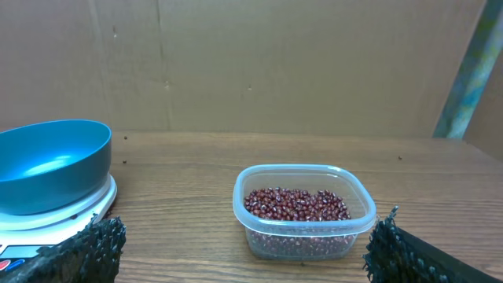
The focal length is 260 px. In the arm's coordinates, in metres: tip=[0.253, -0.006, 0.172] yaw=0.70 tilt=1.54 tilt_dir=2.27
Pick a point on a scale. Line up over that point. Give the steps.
Scale: at (32, 231)
Going straight down, the gripper lands: below the picture
Offset right in the picture: about -0.250 m
Offset up in the picture: about 0.149 m
Picture right, in the arm's axes = (cos(yaw), sin(yaw)) = (cos(0.70), sin(0.70)) = (0.765, 0.644)
Picture up, in the arm's axes = (-sin(yaw), cos(yaw)) = (-0.644, 0.765)
Move = offset right * picture right + offset up * picture up = -0.250 * (0.765, 0.644) + 0.149 * (-0.644, 0.765) = (-0.287, -0.047) m
New position = tip + move = (0.253, -0.006) + (-0.287, -0.047) = (-0.034, -0.053) m
Distance to move = sqrt((-0.287)^2 + (-0.047)^2) = 0.291 m
Already lined up (within 0.02 m)? 0.291 >= 0.02, so no
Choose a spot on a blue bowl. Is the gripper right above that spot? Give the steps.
Blue bowl: at (55, 152)
Going straight down, the gripper lands: below the picture
Offset right in the picture: about -0.301 m
Offset up in the picture: about 0.276 m
Picture right, in the arm's axes = (cos(yaw), sin(yaw)) = (cos(0.70), sin(0.70)) = (0.765, 0.644)
Picture up, in the arm's axes = (-sin(yaw), cos(yaw)) = (-0.644, 0.765)
Move = offset right * picture right + offset up * picture up = -0.301 * (0.765, 0.644) + 0.276 * (-0.644, 0.765) = (-0.408, 0.017) m
New position = tip + move = (0.253, -0.006) + (-0.408, 0.017) = (-0.155, 0.011) m
Distance to move = sqrt((-0.408)^2 + 0.017^2) = 0.408 m
Lined up (within 0.02 m)? 0.408 >= 0.02, so no
